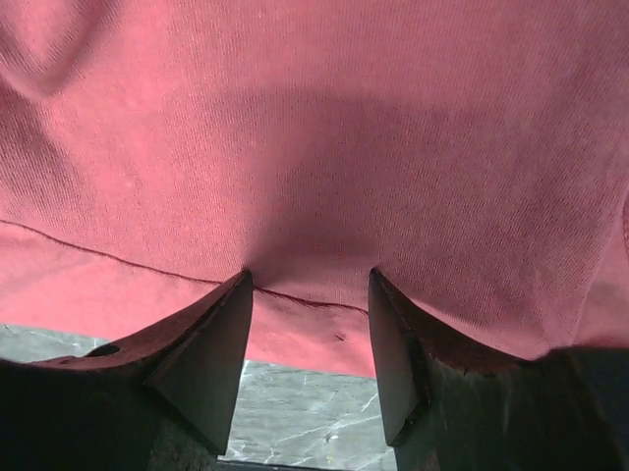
The forward offset of the cloth located at [309, 144] from the gripper's fingertips along the gripper's pointing direction is 0.7 cm.
